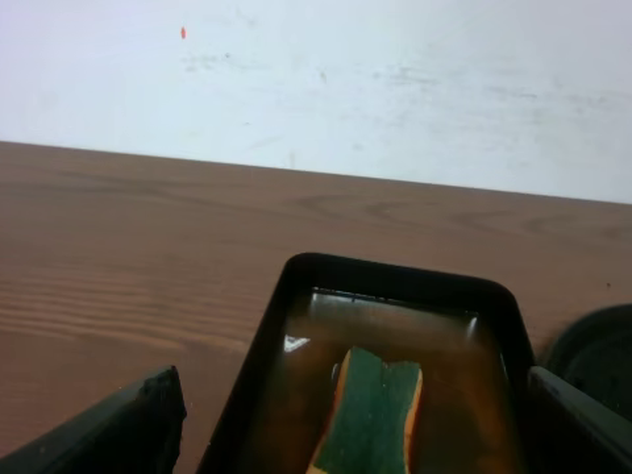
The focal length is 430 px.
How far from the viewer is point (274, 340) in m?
0.321

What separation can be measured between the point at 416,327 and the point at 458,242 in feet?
0.536

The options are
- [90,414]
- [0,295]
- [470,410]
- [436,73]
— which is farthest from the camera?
[436,73]

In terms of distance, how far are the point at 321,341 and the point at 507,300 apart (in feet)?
0.495

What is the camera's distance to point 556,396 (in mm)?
77

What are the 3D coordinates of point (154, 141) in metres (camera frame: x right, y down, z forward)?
(-0.220, -0.131, 0.606)

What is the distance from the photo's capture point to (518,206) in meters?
0.572

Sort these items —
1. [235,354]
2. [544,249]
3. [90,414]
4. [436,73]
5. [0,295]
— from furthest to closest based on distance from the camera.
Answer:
[436,73] > [544,249] > [0,295] > [235,354] > [90,414]

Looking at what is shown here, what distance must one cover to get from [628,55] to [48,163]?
29.04 inches

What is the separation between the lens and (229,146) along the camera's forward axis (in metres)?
0.596

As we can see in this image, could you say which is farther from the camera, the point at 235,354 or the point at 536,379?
the point at 235,354

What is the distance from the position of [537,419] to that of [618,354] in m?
0.326

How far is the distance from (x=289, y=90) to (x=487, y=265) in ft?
1.053

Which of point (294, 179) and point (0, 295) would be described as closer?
point (0, 295)

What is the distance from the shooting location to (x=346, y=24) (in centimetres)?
49.6

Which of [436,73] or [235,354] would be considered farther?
[436,73]

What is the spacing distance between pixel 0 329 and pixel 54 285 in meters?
0.055

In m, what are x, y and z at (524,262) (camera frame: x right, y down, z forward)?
(0.227, 0.028, 0.447)

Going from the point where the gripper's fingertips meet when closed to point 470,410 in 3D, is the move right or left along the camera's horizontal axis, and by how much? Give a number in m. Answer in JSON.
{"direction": "right", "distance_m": 0.098}

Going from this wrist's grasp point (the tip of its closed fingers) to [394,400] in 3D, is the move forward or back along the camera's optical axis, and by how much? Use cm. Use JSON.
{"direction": "forward", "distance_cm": 15.8}

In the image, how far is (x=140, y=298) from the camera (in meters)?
0.366

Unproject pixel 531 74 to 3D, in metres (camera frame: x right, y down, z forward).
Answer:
(0.269, -0.203, 0.511)

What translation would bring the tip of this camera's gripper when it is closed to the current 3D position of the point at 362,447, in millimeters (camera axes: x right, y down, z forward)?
(18, 79, 133)

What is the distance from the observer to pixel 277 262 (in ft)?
1.385

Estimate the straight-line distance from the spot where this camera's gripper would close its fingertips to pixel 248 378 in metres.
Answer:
0.184

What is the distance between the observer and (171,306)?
1.180ft

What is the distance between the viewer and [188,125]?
0.587m
